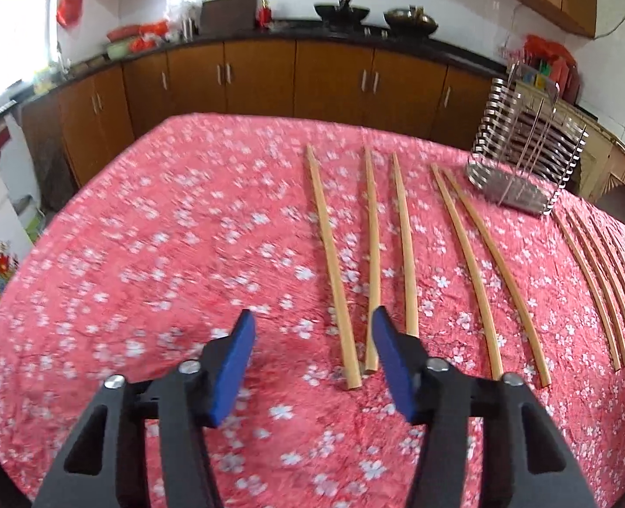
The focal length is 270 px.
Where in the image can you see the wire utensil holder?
[527,168]

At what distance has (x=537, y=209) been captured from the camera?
246mm

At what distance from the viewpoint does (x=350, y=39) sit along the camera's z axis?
0.953 m

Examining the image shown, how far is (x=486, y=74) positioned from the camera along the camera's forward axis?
921 millimetres

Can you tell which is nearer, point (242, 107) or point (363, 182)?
point (363, 182)

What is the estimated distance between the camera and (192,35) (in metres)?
1.291

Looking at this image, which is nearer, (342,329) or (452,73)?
(342,329)

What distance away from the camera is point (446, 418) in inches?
2.06

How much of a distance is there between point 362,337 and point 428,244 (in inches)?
3.95

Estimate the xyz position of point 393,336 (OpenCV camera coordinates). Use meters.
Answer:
(0.029, 0.030, 0.092)

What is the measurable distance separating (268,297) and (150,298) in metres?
0.079

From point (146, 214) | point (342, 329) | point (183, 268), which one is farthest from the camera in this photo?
point (146, 214)

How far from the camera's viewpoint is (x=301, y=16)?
1.239 metres

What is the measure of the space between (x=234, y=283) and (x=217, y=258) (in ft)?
0.082

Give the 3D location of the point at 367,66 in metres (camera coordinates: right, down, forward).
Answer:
(0.266, -0.896, 1.047)

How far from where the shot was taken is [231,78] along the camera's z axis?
3.782 ft

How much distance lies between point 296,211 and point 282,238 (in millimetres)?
33

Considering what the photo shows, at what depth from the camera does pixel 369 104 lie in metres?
1.196
